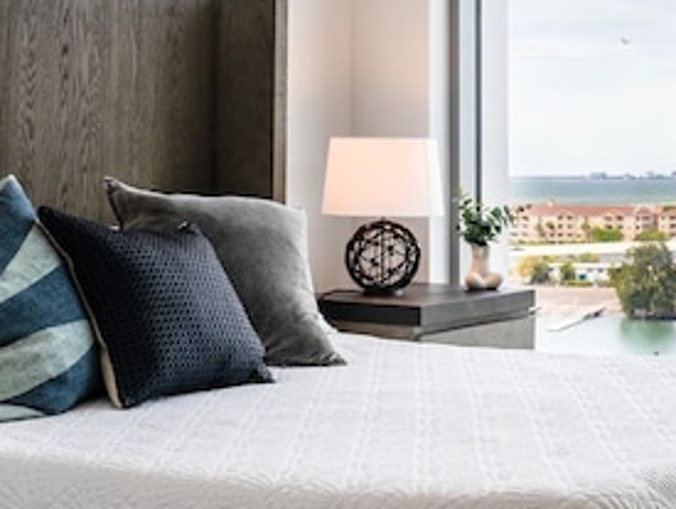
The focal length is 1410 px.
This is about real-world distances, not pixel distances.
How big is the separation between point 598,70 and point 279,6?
3.94ft

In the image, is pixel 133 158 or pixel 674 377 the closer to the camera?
pixel 674 377

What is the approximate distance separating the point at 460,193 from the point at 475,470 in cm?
275

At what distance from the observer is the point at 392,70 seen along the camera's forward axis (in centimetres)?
467

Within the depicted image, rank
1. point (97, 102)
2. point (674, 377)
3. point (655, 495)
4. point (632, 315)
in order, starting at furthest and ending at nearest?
1. point (632, 315)
2. point (97, 102)
3. point (674, 377)
4. point (655, 495)

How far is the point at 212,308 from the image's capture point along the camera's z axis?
288 cm

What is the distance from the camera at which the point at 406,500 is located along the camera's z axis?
1.89m

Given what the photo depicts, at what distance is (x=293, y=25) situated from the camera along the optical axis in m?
4.48

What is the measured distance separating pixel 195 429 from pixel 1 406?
1.18 ft

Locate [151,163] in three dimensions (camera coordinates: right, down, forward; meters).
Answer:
(-0.49, -0.24, 3.79)

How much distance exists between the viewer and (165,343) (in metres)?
2.75

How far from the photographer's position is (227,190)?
13.1 feet

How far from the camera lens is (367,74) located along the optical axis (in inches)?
186

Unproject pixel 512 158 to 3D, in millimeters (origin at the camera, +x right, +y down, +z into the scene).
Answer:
(594, -326, 4785)

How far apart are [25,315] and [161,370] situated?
27 centimetres

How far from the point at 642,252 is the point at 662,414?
2063 millimetres

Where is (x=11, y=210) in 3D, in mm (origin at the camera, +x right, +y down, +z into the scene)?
(-626, -88, 2821)

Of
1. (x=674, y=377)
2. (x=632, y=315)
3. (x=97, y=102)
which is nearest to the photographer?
(x=674, y=377)

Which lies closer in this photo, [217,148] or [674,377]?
[674,377]

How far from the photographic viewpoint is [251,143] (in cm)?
395

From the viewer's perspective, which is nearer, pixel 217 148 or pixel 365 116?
pixel 217 148

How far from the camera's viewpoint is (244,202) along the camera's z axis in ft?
11.2

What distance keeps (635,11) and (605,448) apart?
2.62 metres
